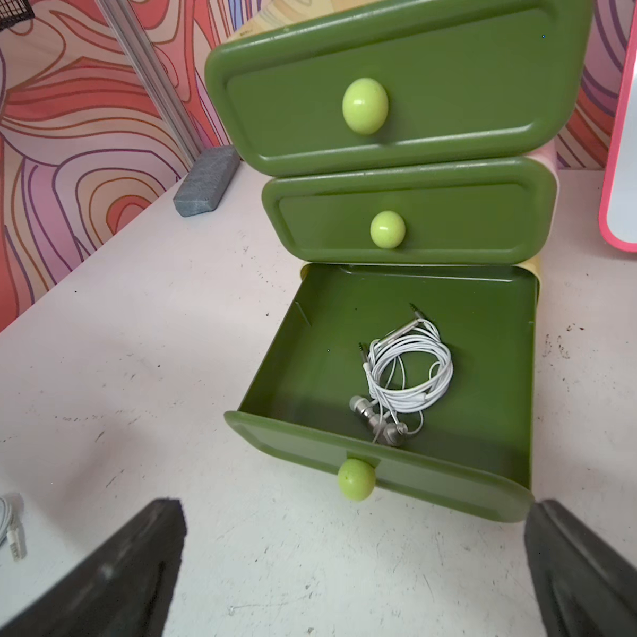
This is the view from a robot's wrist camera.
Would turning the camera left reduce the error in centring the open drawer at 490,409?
no
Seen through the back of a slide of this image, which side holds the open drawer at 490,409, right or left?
left
